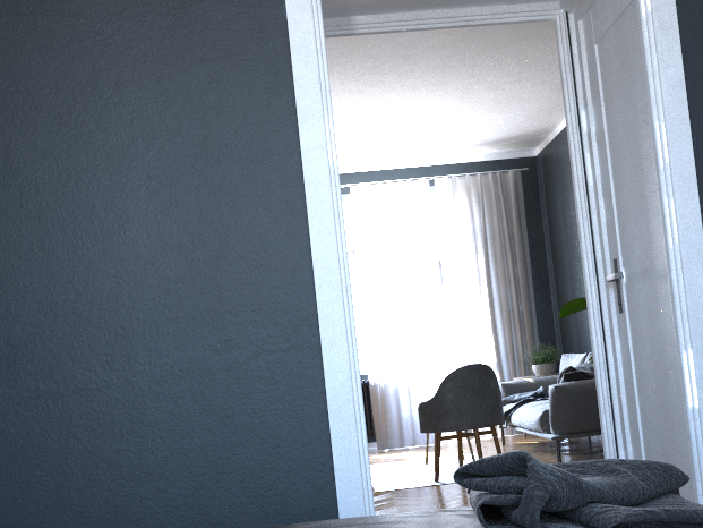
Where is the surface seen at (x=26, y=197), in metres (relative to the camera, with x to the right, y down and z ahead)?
(-0.93, -0.19, 2.95)

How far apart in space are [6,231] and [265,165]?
2.49 feet

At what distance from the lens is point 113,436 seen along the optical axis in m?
2.89

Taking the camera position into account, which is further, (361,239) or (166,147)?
(361,239)

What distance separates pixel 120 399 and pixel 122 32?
106cm

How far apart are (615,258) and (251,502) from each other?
172 centimetres

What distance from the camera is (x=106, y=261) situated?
116 inches

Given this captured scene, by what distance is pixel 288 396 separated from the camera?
2.91m

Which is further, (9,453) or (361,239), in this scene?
(361,239)

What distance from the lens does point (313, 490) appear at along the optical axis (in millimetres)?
2886

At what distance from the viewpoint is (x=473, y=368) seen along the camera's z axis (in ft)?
22.8

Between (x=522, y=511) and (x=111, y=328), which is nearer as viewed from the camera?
(x=522, y=511)

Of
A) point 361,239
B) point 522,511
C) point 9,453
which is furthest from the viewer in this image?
point 361,239

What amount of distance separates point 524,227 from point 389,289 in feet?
5.20

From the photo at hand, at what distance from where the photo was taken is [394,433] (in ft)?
33.9

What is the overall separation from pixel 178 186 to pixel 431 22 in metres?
1.51

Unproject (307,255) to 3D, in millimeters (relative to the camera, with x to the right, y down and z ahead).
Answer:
(-128, -24, 2960)

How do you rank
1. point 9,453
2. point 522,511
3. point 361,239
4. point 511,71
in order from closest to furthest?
point 522,511 → point 9,453 → point 511,71 → point 361,239

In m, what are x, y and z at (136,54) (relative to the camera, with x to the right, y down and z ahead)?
(-0.62, -0.60, 3.01)

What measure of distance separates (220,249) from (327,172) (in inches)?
15.1

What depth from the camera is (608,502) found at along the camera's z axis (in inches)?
54.9

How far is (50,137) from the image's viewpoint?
9.76ft

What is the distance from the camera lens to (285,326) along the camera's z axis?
294cm
